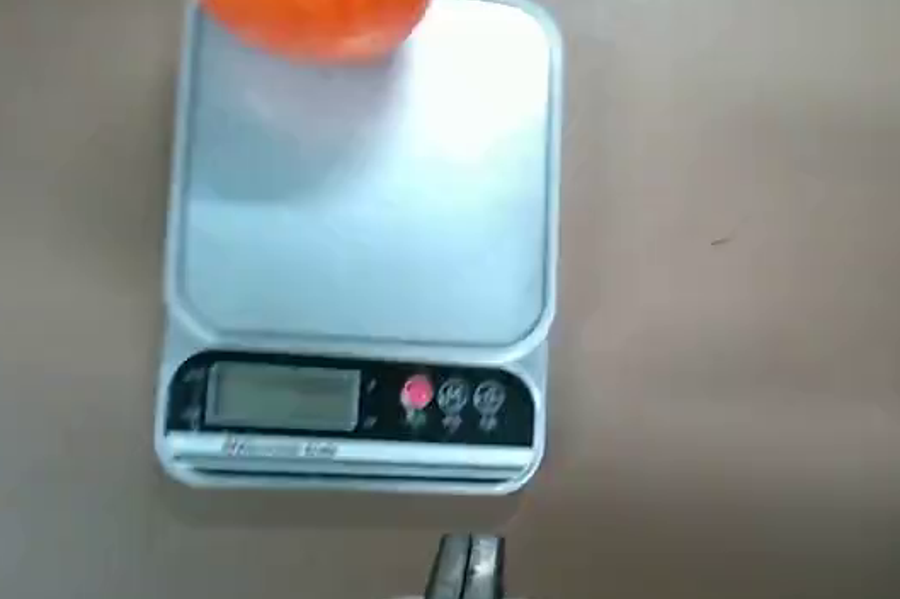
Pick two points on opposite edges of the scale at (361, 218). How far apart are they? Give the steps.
Real size: about 14.2 cm
Opposite edges: (168, 232), (555, 247)
Apparent size = sqrt((555 - 168)^2 + (247 - 232)^2) = 387 px
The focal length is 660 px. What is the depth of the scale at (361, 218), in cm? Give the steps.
Depth = focal length * real size / apparent size = 660 * 14.2 / 387 = 24.2 cm
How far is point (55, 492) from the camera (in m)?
0.251
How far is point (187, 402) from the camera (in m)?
0.245
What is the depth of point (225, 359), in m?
0.248
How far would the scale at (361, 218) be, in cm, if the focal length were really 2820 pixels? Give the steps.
Depth = focal length * real size / apparent size = 2820 * 14.2 / 387 = 103.5 cm
